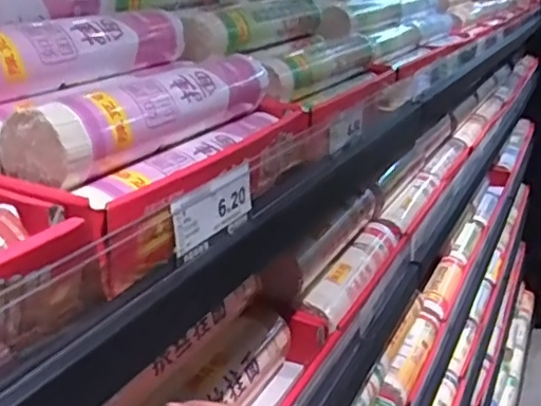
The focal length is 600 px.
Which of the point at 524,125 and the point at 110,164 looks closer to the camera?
the point at 110,164

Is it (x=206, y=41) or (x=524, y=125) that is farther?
(x=524, y=125)

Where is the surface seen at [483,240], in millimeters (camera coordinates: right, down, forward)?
(501, 89, 1488)

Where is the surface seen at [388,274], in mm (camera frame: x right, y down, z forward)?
(141, 86, 748)

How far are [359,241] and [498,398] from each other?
5.098 ft

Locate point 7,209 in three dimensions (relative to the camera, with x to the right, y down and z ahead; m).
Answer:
(-0.126, 0.003, 0.281)

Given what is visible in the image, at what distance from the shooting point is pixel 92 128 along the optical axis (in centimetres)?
31.5

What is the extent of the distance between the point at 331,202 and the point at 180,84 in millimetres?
354

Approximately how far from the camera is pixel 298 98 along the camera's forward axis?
1.826 ft

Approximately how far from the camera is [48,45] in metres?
0.377

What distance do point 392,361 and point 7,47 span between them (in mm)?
789

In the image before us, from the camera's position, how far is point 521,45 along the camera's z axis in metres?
1.860

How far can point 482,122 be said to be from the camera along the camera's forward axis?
1409 millimetres

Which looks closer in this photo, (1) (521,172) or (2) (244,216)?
(2) (244,216)

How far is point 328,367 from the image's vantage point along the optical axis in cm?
58.8

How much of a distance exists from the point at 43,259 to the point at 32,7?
0.951 ft

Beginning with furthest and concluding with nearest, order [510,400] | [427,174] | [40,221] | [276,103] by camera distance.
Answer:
[510,400]
[427,174]
[276,103]
[40,221]

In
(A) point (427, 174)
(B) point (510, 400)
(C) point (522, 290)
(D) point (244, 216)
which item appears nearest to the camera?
(D) point (244, 216)

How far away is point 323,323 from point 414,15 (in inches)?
22.14

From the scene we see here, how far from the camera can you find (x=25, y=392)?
0.805 ft

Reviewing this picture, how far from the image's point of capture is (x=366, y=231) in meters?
0.791

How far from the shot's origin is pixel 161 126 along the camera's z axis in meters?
0.362

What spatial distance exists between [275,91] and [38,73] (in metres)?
0.207
